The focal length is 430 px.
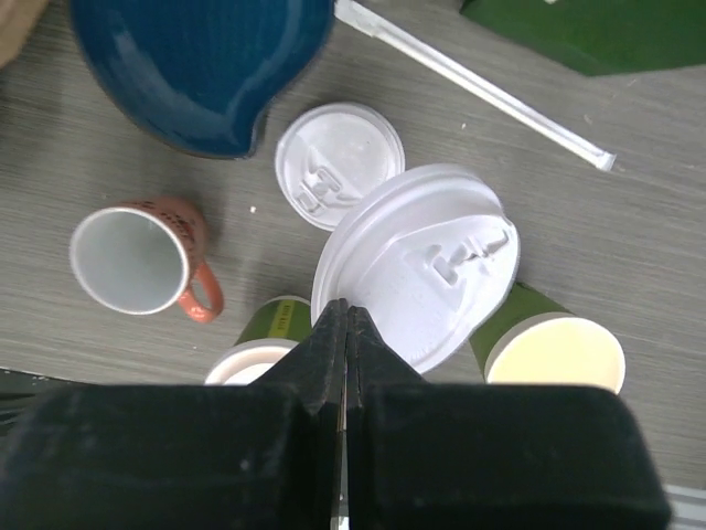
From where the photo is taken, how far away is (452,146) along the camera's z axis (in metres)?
0.33

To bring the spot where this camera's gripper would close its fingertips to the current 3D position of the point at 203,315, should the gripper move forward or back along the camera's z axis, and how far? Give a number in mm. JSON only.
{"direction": "forward", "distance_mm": 140}

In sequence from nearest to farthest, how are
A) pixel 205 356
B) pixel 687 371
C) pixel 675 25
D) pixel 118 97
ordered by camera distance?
pixel 675 25
pixel 118 97
pixel 205 356
pixel 687 371

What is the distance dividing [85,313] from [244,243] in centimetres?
15.1

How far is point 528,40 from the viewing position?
287 mm

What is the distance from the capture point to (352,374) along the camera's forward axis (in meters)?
0.09

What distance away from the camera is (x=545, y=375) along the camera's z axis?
0.27 metres

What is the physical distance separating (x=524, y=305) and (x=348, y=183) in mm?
147

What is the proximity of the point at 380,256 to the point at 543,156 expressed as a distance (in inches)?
9.78

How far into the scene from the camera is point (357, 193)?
30.7 centimetres

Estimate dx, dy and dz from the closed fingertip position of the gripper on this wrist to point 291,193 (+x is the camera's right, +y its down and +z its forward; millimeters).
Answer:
(-41, -67, 150)

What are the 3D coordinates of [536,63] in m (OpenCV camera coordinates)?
(0.132, -0.146, 0.312)

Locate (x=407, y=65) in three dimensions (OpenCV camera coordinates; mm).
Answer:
(38, -142, 308)

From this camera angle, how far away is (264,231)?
34.5cm

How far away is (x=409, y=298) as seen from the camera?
15.6cm

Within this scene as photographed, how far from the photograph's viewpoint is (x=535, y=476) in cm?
3.0

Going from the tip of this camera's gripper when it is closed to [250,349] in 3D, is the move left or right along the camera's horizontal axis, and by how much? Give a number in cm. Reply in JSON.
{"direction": "left", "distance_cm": 5.8}

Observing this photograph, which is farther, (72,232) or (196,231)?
(72,232)

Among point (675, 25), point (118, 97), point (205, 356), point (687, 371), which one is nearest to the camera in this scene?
point (675, 25)

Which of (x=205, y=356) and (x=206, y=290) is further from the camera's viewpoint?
(x=205, y=356)

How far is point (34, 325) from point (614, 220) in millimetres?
495

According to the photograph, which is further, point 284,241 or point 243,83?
point 284,241

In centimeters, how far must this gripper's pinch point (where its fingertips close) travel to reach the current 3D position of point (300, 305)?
20.2

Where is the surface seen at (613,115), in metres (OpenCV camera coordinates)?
(0.198, -0.114, 0.326)

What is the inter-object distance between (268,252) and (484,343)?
18.0 centimetres

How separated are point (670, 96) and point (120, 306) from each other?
0.42 metres

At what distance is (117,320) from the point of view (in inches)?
14.36
